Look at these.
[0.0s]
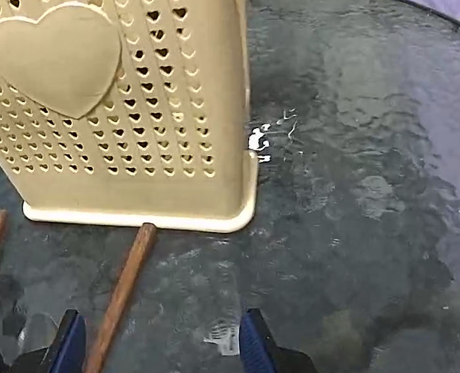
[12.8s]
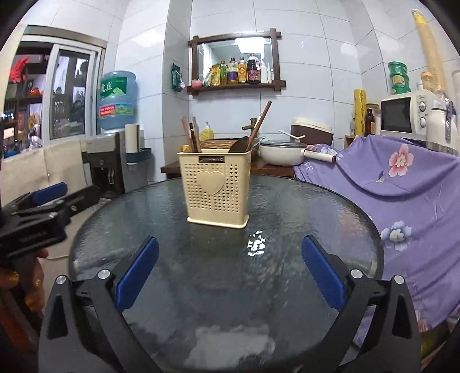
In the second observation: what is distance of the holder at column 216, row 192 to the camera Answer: Approximately 35.2cm.
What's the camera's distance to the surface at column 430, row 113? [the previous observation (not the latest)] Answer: 25.9cm, roughly.
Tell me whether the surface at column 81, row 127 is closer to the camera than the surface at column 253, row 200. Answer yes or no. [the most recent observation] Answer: no
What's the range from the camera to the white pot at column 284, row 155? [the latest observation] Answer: Close to 89.4cm.
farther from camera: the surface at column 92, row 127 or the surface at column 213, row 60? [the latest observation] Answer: The surface at column 213, row 60 is farther.
